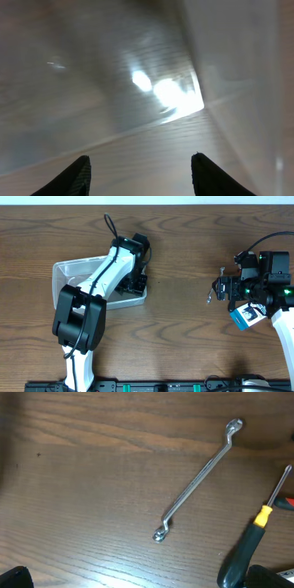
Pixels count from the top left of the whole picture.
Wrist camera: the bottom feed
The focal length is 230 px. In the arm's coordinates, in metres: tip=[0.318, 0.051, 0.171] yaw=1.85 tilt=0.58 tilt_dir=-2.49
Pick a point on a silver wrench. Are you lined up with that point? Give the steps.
Silver wrench: pixel (198, 480)
Where the gripper would land: (171, 546)
Offset right in the image ≈ 0.031 m
Offset up in the image ≈ 0.078 m
Image right, in the arm's axes = (cos(yaw), sin(yaw)) = (cos(1.85), sin(1.85)) = (-0.276, 0.961)
Image up, in the arm's axes = (-sin(yaw), cos(yaw)) = (-0.961, -0.276)
Move = offset right × image right + offset up × image up = 0.031 × (-0.276, 0.961) + 0.078 × (-0.961, -0.276) = (-0.084, 0.008) m
Target = tip + move = (0.318, 0.051) + (-0.084, 0.008) = (0.234, 0.059) m
Length of the move = √((-0.084)² + 0.008²) = 0.084 m
Lined up (within 0.02 m)? 0.084 ≥ 0.02, so no
